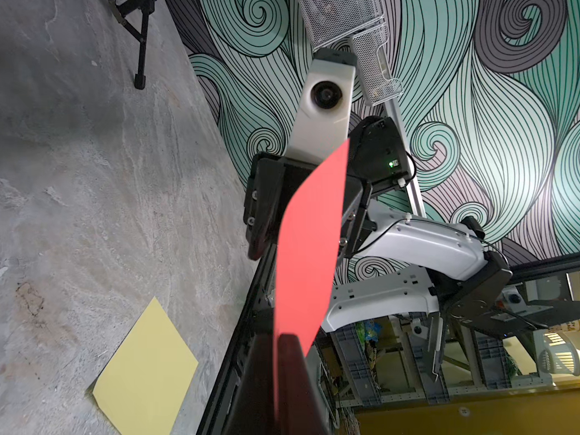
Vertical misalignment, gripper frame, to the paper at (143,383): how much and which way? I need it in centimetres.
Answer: Estimate: 23.7 cm down.
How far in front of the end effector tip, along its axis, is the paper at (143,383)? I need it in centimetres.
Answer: I'd say 12.7 cm.
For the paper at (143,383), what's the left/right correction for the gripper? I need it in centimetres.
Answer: That's 14.9 cm left.
